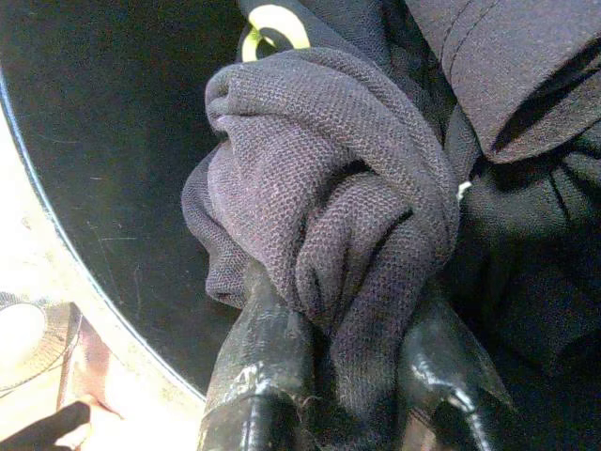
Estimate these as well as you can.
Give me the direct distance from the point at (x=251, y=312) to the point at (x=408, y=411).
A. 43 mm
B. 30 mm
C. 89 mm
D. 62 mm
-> B.
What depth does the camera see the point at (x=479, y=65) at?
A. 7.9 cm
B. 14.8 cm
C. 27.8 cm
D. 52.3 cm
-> A.
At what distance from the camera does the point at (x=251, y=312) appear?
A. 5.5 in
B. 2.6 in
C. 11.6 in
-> B.
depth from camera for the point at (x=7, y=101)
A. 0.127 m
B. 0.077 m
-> A.
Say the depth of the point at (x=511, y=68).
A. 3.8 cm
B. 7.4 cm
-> B.
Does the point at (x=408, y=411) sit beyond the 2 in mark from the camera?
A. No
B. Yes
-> B.
